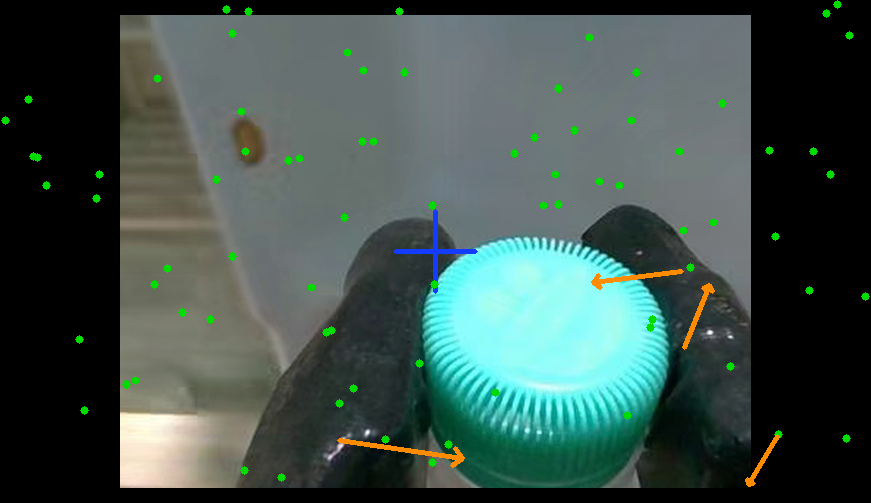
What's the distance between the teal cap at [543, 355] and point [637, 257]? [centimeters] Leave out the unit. 2.3
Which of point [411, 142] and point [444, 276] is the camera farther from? point [411, 142]
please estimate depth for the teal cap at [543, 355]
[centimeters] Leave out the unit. 6.4
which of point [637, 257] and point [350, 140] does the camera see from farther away point [350, 140]
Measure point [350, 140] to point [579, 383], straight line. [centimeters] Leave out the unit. 15.1
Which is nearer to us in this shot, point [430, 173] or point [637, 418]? point [637, 418]
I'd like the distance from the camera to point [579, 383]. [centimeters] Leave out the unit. 6.1
